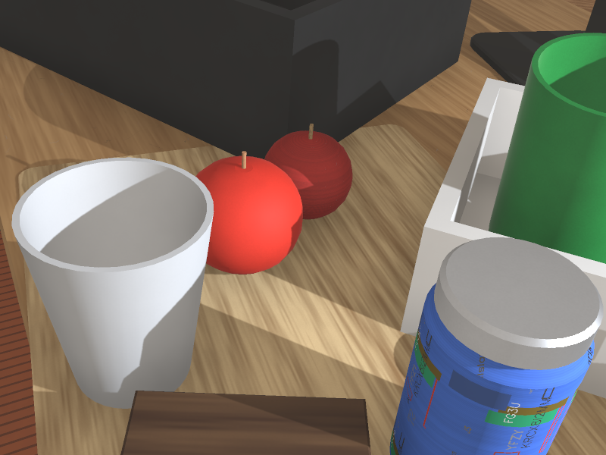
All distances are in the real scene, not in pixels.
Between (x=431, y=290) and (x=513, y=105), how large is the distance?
0.261 metres

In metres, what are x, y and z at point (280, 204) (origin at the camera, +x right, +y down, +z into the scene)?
(-0.013, -0.013, 0.378)

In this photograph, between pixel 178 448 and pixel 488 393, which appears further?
pixel 178 448

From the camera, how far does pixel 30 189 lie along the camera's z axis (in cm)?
29.8

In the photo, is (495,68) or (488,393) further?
(495,68)

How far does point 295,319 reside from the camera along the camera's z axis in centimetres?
38.4

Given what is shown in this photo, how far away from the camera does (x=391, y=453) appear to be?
30.8 centimetres

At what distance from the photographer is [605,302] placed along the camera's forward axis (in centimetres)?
32.3

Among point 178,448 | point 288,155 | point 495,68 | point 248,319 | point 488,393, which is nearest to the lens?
point 488,393

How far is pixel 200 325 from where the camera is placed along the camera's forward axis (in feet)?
1.231

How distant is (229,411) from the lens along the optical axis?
0.286m

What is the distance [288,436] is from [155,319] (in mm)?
74

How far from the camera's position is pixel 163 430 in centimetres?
27.6

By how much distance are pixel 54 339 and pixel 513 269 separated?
0.790 feet

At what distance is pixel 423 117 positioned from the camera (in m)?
0.599

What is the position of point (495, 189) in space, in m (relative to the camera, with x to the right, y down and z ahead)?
(0.144, -0.028, 0.504)

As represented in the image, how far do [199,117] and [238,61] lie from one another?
0.069 meters

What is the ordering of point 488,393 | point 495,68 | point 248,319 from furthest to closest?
point 495,68 > point 248,319 > point 488,393

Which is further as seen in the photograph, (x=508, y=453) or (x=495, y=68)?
(x=495, y=68)

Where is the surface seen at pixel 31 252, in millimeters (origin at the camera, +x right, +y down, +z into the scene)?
(-107, 10, 264)

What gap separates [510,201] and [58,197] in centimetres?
23.4

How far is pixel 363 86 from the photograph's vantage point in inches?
21.53

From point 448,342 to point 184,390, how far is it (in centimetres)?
15.2
